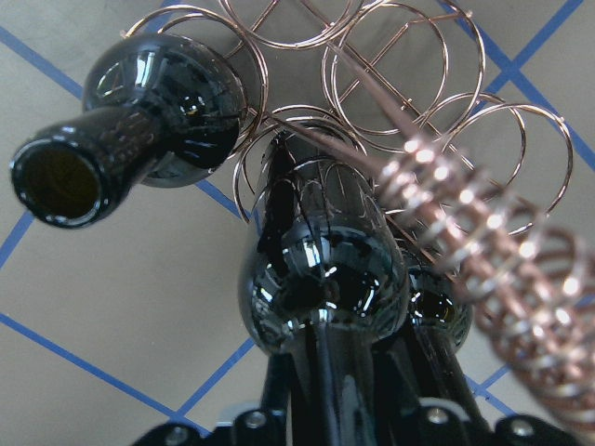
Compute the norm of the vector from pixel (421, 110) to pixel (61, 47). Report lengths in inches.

11.4

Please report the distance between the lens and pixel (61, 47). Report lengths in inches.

13.0

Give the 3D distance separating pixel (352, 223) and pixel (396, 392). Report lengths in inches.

2.9

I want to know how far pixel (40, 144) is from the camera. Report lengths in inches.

5.1

